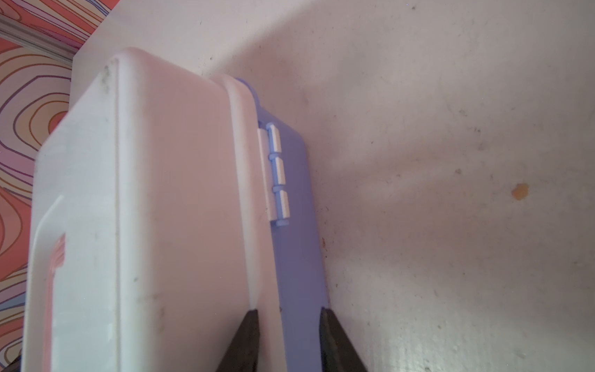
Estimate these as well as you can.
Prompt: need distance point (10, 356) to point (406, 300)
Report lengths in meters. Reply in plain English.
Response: I get 0.849 m.

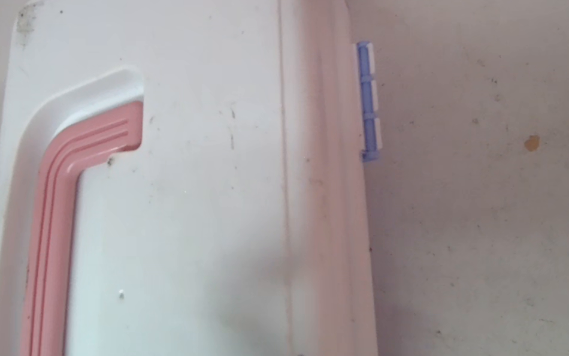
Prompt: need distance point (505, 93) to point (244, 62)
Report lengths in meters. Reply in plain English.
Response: I get 0.164 m.

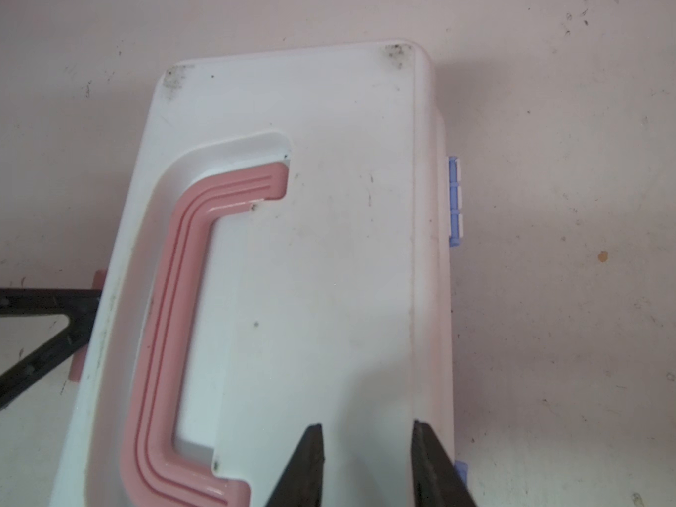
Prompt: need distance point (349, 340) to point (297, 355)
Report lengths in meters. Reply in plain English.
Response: I get 0.019 m.

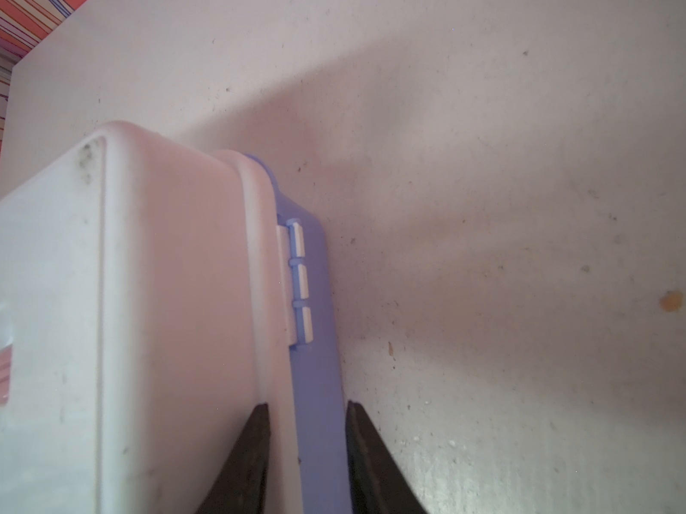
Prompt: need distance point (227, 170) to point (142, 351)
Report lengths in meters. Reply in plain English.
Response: I get 0.061 m.

